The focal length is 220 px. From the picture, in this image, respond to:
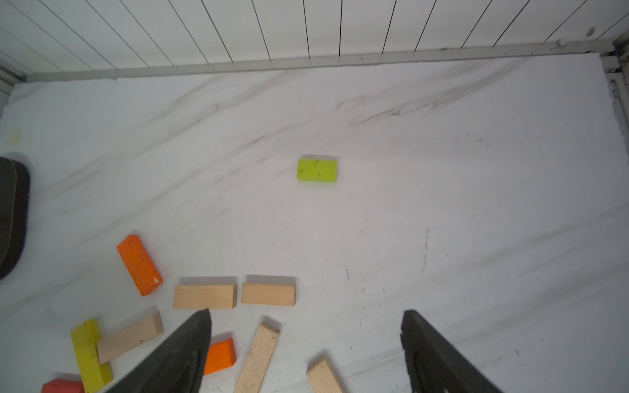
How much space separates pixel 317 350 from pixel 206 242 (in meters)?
0.222

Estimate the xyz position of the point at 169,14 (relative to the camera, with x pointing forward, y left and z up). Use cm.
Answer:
(33.5, 20.7, 25.9)

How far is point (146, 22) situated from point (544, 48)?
644mm

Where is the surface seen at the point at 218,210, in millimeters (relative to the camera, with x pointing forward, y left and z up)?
(364, 145, -22)

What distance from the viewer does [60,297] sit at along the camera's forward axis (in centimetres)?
35.8

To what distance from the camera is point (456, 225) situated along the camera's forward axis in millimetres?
315

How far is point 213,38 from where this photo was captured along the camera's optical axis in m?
0.367

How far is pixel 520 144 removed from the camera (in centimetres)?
33.4

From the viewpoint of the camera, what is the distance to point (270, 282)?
32.5cm

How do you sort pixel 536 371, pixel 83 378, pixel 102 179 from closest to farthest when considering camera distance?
pixel 536 371 → pixel 83 378 → pixel 102 179

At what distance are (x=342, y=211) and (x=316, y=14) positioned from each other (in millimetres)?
280

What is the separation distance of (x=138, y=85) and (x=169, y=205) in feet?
0.880

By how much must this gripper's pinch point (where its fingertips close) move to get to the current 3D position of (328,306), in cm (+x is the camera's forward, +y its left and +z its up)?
(21.1, -3.1, -9.2)

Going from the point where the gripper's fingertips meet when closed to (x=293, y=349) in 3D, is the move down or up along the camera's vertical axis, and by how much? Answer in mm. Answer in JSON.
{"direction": "down", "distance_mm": 144}

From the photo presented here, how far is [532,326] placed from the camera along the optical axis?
275 mm

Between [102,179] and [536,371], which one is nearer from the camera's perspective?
[536,371]

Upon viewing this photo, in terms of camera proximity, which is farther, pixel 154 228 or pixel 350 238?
pixel 154 228

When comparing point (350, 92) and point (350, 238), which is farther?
point (350, 92)

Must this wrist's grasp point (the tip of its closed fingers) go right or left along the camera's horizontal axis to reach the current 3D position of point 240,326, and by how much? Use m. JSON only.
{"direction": "left", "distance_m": 0.094}

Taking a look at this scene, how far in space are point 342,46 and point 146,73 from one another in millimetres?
384

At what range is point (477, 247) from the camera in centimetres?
30.5

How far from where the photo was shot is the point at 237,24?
0.346m

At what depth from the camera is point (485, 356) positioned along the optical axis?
27.2 cm

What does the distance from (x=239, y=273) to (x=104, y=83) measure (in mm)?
487

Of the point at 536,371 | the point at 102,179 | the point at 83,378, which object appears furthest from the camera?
the point at 102,179

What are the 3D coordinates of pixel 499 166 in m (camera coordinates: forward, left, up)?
(0.329, -0.289, 0.042)

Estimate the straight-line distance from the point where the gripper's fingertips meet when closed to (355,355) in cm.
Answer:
24.8
